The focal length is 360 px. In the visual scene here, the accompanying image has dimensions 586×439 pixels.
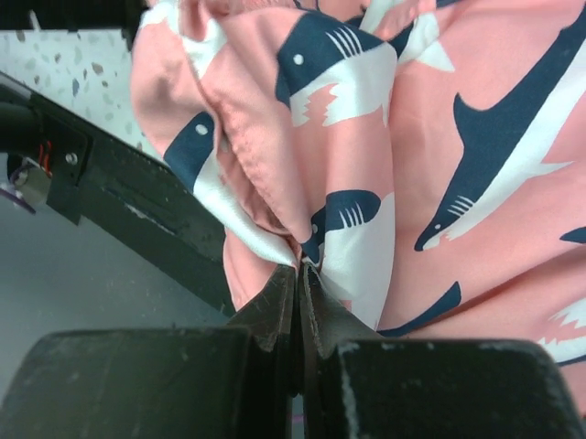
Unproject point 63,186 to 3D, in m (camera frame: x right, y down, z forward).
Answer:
(-0.313, -0.051, 0.471)

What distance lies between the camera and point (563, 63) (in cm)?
15.9

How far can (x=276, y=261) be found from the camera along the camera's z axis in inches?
5.54

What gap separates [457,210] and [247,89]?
0.383ft

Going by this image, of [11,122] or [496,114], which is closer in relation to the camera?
[496,114]

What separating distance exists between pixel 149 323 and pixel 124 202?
15.1cm

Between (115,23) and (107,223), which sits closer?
(115,23)

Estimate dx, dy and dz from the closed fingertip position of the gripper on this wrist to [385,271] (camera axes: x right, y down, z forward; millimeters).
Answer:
(37, 2, 4)

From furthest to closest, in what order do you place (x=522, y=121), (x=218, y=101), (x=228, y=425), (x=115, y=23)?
(x=115, y=23), (x=522, y=121), (x=218, y=101), (x=228, y=425)

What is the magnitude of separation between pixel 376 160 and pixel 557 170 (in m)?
0.10

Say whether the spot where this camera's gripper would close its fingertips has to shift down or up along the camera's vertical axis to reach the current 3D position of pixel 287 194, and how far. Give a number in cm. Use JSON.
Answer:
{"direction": "up", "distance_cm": 2.9}

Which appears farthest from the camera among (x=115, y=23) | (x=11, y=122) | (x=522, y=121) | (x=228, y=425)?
(x=11, y=122)

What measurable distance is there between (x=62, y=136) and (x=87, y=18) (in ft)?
0.90

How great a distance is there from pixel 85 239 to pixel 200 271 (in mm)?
181

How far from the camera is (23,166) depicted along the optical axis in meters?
0.50

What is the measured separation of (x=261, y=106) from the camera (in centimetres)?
12.6

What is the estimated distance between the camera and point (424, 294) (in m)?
0.18

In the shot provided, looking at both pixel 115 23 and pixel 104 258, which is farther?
pixel 104 258

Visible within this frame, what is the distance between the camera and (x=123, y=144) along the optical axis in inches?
17.08

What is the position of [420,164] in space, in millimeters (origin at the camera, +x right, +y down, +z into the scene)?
(59, -30, 177)

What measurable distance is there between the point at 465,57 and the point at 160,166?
344mm

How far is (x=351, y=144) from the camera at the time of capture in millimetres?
136

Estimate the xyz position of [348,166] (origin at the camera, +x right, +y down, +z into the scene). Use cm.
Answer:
(1.8, -2.2, 13.7)

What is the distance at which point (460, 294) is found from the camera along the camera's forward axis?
175mm

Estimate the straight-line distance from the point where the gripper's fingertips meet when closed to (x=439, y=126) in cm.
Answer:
9.9

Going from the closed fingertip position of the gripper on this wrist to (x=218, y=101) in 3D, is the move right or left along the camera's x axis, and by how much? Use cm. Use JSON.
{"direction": "left", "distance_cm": 2.8}

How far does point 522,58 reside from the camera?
0.533 ft
